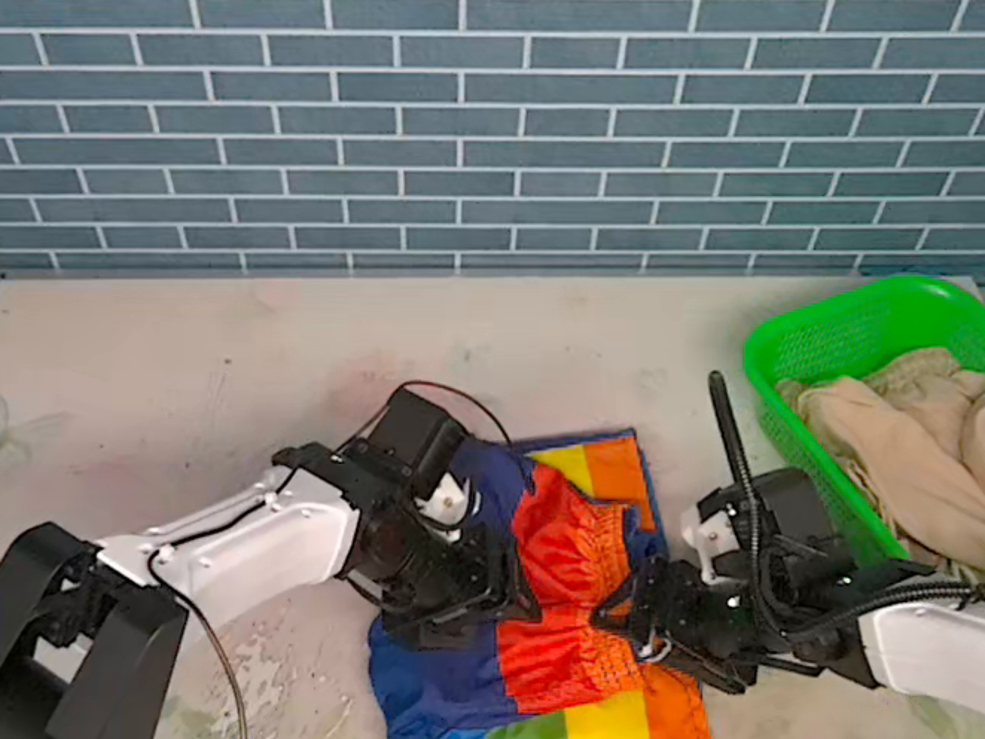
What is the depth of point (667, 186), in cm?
118.3
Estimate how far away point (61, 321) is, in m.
1.230
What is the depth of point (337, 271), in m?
1.285
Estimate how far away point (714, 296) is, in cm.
124.1
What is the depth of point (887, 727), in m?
0.913
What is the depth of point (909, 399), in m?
1.054
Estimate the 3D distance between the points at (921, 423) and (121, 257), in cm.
87.6
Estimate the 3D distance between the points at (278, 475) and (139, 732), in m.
0.189
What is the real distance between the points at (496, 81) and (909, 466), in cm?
53.6
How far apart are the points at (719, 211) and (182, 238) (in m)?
0.605
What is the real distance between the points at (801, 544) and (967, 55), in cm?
59.8
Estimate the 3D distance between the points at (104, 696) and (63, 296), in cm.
84.7
